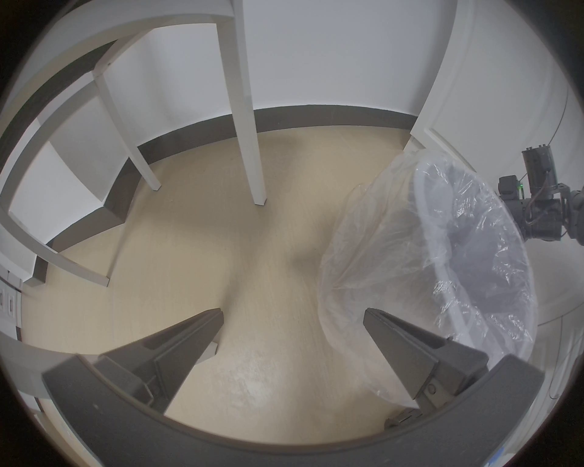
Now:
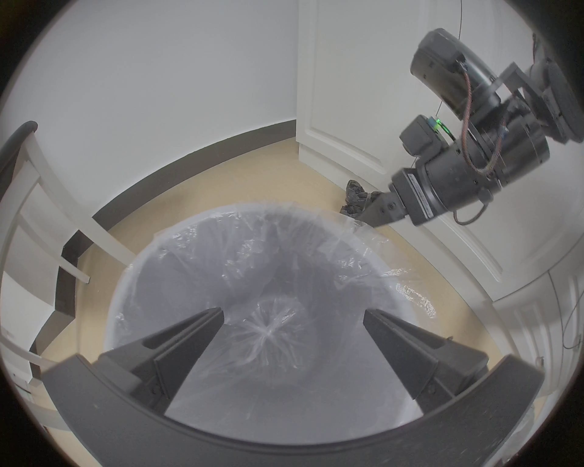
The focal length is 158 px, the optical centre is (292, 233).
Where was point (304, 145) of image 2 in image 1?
[416, 140]
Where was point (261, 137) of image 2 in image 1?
[372, 117]
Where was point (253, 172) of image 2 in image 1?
[364, 145]
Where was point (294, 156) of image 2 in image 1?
[398, 145]
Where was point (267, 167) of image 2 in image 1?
[376, 145]
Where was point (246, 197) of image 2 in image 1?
[361, 164]
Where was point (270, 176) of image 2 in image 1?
[380, 155]
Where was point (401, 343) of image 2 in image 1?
on the gripper
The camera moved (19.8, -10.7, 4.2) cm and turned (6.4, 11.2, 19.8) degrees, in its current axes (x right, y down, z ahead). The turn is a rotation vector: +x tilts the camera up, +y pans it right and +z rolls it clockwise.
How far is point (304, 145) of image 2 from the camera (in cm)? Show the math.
Match in image 1: (416, 140)
Lens distortion: too large to triangulate
Estimated depth ~ 53.1 cm
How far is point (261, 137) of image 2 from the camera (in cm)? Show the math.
Match in image 1: (372, 117)
Lens distortion: too large to triangulate
Estimated depth ~ 64.5 cm
